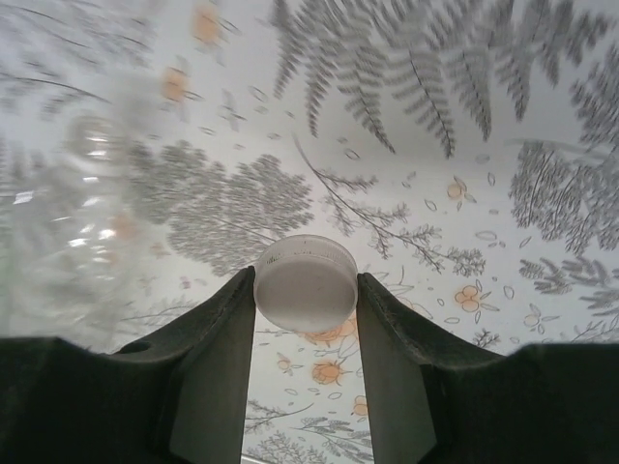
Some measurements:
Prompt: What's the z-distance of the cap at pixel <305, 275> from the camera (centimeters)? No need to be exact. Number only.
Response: 14

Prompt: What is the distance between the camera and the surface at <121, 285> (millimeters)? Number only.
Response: 257

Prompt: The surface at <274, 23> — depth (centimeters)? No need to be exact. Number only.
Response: 19

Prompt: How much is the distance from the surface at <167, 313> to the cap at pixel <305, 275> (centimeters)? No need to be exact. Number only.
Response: 16

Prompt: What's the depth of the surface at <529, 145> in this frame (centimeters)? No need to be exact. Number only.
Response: 19

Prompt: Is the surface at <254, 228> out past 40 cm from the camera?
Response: no

